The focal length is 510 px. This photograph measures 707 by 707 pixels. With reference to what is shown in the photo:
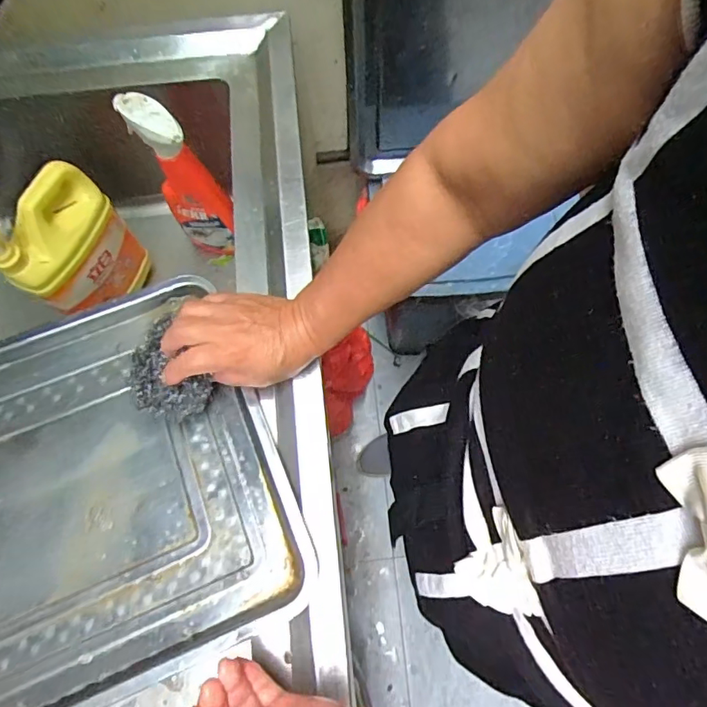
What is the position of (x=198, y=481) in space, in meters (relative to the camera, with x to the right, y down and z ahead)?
(-0.136, 0.113, 0.445)

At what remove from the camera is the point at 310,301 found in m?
0.413

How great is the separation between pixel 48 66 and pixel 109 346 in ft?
1.085

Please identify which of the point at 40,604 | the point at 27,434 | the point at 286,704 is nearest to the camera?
the point at 286,704

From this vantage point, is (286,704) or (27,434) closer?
(286,704)

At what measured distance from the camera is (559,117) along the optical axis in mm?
221

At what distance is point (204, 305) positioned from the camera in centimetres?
43.0

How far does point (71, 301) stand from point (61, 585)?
33.1cm

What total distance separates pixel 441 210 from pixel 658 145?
164 millimetres

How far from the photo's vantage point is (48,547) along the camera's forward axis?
1.409ft

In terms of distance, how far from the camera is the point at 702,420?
0.492 feet

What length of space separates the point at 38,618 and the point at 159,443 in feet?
0.533

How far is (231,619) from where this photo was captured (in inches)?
15.71

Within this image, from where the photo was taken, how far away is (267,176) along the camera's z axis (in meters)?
0.537

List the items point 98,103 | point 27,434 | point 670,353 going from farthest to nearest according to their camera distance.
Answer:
1. point 98,103
2. point 27,434
3. point 670,353

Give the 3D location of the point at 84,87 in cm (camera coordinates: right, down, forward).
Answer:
(-30.4, -30.1, 57.2)

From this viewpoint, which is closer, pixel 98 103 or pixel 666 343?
pixel 666 343

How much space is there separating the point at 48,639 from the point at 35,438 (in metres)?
0.167

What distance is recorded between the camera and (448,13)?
2.280ft

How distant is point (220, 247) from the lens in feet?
2.412

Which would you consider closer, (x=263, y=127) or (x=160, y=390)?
(x=160, y=390)

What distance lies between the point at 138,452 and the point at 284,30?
0.499 m

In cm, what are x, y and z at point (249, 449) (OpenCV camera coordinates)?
(-9.4, 8.6, 45.4)
